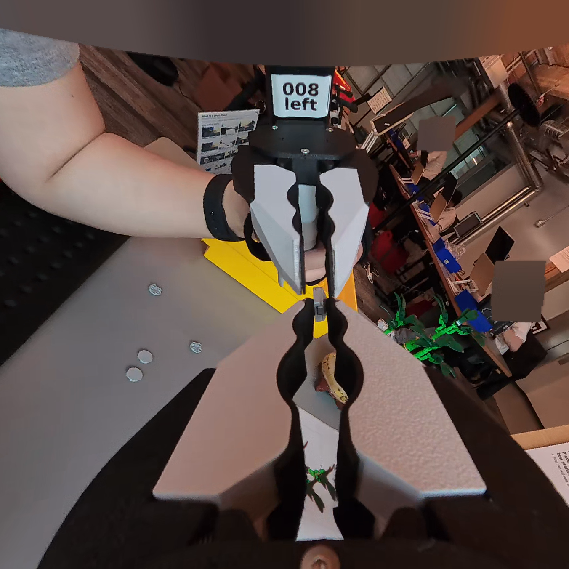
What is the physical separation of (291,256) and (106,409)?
274mm

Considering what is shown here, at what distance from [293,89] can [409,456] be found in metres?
0.244

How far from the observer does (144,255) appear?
49.9 centimetres

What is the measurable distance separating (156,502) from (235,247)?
20.29 inches

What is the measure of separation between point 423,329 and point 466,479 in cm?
47.2

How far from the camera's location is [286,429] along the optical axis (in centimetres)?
7.4

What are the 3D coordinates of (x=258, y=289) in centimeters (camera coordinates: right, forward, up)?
(-4.3, 61.3, -1.3)

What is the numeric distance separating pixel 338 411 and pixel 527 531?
1.846ft

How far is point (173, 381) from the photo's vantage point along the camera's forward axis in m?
0.400

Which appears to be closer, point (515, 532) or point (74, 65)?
point (515, 532)

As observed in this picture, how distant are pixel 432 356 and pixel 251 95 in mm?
1897

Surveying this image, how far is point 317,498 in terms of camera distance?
0.420 metres

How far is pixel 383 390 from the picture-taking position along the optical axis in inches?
3.22

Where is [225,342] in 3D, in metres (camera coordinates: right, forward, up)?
(-0.083, 0.498, -0.087)

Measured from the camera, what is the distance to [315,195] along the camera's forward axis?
0.246m

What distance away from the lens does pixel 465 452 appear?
63mm

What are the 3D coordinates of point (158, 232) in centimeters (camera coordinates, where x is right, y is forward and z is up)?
(-12.8, 38.3, 5.0)

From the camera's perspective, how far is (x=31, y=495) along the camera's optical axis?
0.258 metres

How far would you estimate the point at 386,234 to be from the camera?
4.082 m
